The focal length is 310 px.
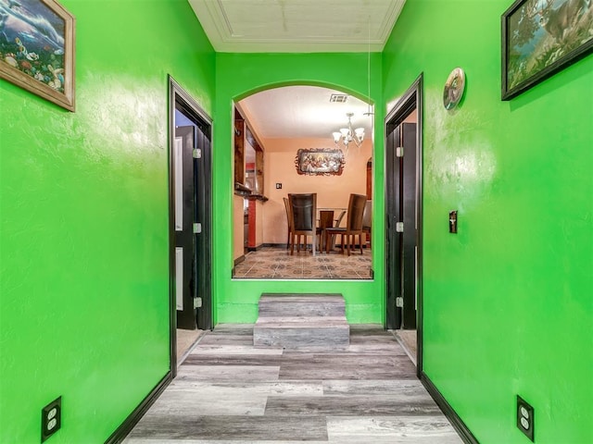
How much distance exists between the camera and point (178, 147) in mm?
2809

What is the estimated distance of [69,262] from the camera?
1.15 metres

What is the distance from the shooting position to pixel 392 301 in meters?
2.83

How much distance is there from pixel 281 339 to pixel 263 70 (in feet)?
8.12

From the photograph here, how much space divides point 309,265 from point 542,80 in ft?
10.9

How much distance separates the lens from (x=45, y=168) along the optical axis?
1.04m

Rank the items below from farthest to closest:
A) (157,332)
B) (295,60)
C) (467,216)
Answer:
1. (295,60)
2. (157,332)
3. (467,216)

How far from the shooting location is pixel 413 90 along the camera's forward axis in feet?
6.77

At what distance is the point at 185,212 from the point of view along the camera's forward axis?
280cm

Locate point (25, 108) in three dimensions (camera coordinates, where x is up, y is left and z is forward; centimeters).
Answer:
(35, 84, 96)

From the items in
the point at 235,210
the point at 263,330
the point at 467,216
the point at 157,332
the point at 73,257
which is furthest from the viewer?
the point at 235,210

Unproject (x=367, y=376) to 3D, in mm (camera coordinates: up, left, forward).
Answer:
(-1018, -468, 2045)

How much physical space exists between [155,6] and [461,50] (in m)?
1.65

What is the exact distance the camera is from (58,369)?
3.59ft

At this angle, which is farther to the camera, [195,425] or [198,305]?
[198,305]

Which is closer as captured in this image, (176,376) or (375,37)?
(176,376)

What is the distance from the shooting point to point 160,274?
1.88m

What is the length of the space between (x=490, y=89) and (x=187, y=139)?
2.33 meters

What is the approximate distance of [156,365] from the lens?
5.94ft

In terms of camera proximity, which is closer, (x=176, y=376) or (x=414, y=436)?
(x=414, y=436)

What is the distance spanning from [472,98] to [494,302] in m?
0.89

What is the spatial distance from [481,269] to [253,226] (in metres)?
5.03

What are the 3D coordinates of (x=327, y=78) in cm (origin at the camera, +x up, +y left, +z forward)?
(138, -30, 297)
